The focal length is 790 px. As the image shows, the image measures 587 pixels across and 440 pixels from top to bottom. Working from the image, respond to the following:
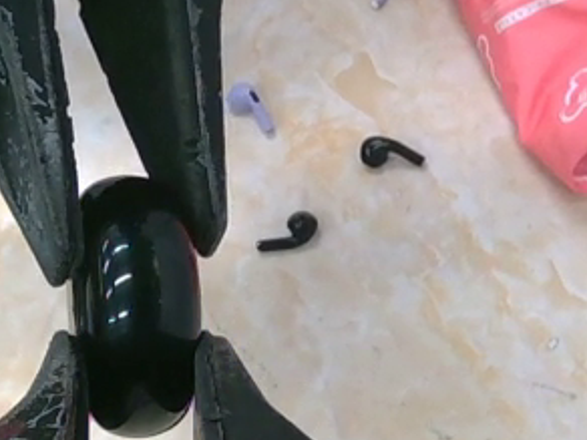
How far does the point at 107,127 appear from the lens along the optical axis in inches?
17.07

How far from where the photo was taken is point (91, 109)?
1.439ft

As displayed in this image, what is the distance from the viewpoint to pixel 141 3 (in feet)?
0.487

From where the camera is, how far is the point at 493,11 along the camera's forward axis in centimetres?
41.2

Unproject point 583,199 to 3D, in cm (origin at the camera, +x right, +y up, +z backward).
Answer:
(14.2, 1.0, -41.5)

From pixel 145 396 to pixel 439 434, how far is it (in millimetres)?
282

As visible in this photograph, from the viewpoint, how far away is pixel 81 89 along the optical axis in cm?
44.4

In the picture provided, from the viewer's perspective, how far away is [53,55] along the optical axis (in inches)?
5.02

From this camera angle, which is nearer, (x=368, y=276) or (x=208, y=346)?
(x=208, y=346)

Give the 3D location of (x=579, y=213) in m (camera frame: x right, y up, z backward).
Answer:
(0.139, 0.003, -0.412)

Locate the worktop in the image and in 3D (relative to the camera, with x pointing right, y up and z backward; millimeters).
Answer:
(503, 358), at (96, -65, -382)

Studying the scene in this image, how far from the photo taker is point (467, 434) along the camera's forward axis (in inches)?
14.47

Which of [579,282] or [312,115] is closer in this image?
[579,282]

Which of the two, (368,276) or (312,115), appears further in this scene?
(312,115)

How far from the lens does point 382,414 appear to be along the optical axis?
0.371m

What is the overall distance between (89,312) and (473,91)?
1.134ft

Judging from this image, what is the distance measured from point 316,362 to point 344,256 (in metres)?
0.057

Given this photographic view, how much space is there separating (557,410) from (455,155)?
136mm

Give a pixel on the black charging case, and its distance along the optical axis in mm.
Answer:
(141, 302), 128 mm
